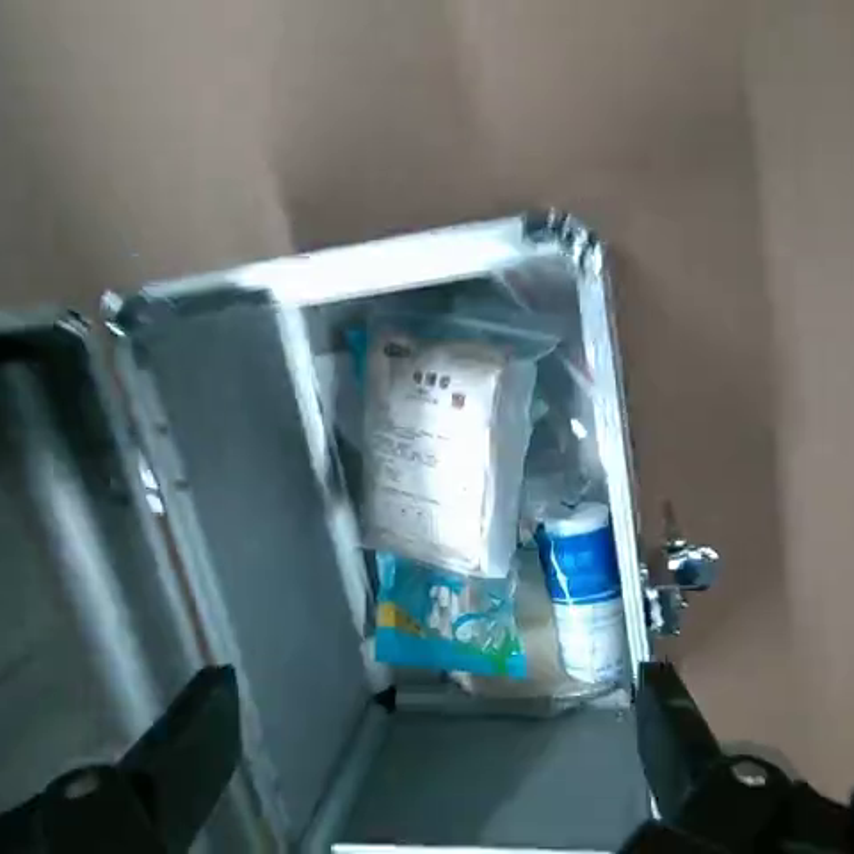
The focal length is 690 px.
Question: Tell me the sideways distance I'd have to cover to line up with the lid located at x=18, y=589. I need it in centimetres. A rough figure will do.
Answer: left by 14cm

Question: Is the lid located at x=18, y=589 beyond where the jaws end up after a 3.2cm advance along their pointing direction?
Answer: yes

